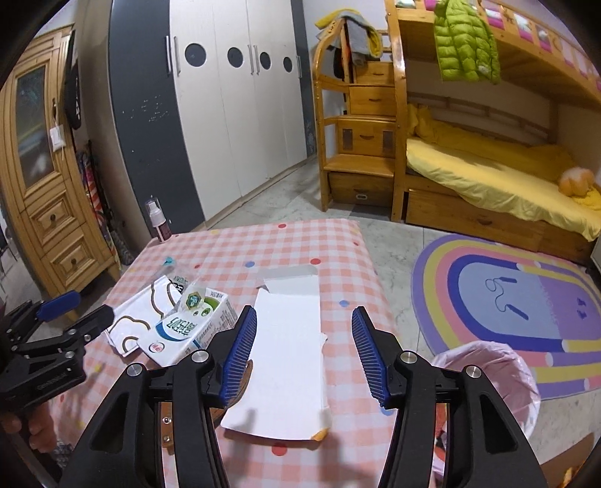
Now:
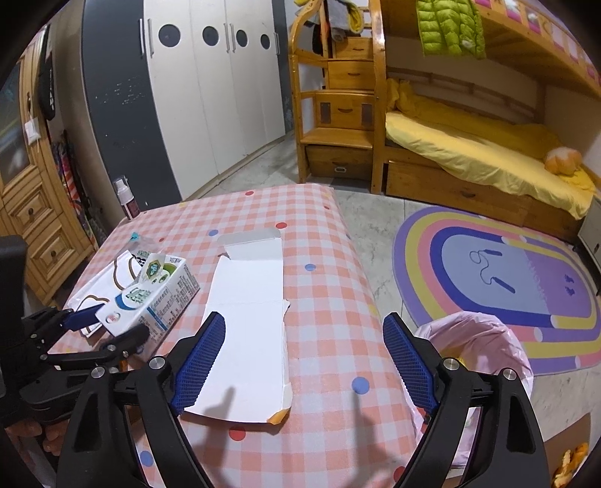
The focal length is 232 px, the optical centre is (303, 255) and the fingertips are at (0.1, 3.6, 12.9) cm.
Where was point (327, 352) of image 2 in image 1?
[360, 380]
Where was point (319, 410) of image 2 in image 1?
[352, 429]
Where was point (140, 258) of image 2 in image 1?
[177, 284]
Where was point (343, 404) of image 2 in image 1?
[373, 423]
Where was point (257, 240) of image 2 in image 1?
[295, 276]
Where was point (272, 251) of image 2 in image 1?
[309, 287]
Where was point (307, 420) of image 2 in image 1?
[342, 437]
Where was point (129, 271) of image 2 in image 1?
[168, 297]
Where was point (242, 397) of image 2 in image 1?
[284, 415]
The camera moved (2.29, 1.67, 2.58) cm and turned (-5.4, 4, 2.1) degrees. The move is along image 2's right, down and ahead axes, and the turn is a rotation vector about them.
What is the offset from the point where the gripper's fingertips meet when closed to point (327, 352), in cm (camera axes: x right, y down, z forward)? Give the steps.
Same point in image 1: (360, 380)
Lens distortion: too large to triangulate
Estimated depth ≈ 17.1 cm
Right of the camera ≈ 1.9 cm
Down from the camera ≈ 7.7 cm
From the fingertips = (right, down, depth) − fingertips = (1.9, 7.7, 17.1) − (0.1, 3.6, 12.9) = (1.8, 4.1, 4.2) cm
Between the fingers? no
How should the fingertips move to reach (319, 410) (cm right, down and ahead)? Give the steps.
Same point in image 1: (352, 429)
Lens distortion: too large to triangulate
Estimated depth ≈ 13.6 cm
Right of the camera ≈ 1.1 cm
Down from the camera ≈ 10.9 cm
From the fingertips = (right, down, depth) − fingertips = (1.1, 10.9, 13.6) − (0.1, 3.6, 12.9) = (1.0, 7.3, 0.7) cm
Between the fingers? no
